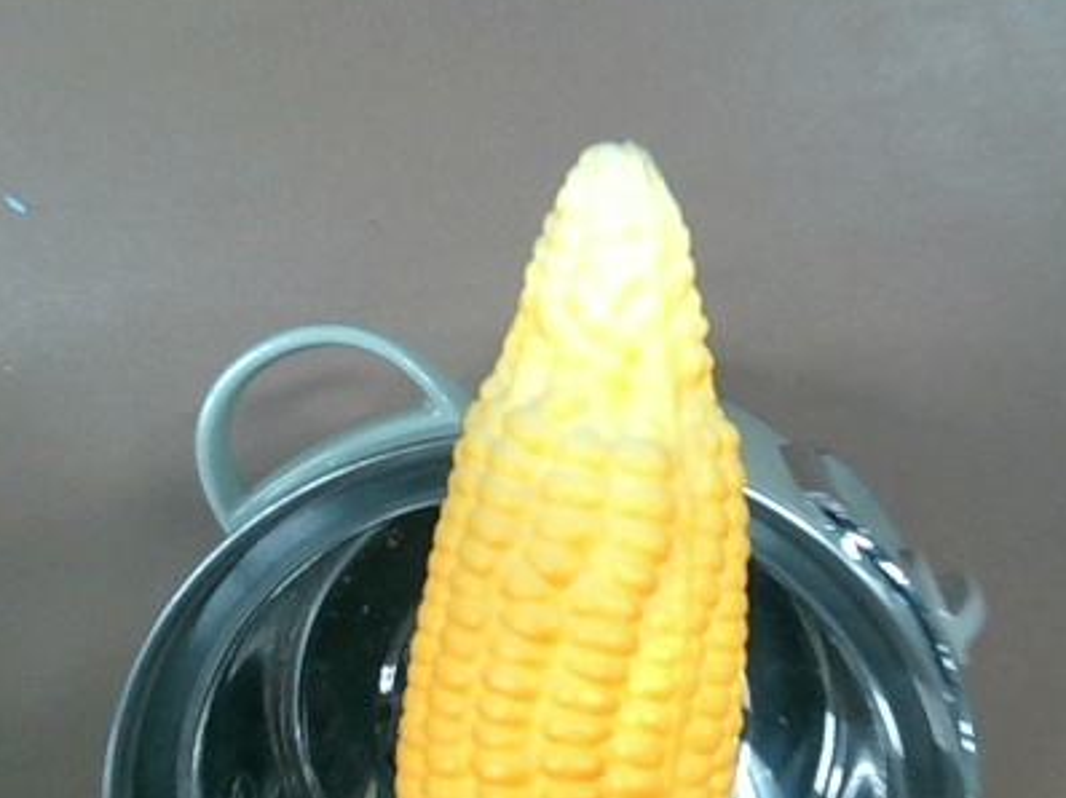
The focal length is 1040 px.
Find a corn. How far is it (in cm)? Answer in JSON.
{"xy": [571, 719], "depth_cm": 12.7}
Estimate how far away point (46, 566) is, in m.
0.41
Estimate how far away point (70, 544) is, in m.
0.41
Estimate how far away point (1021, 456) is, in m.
0.38
